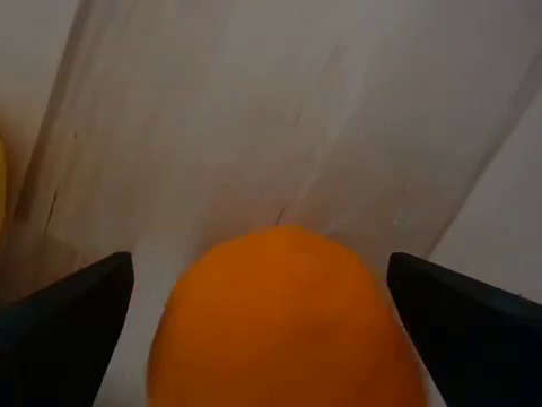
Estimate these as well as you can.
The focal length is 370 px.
The side offset from the fingertips to the small orange at (287, 311) works out to 0.3 cm right.
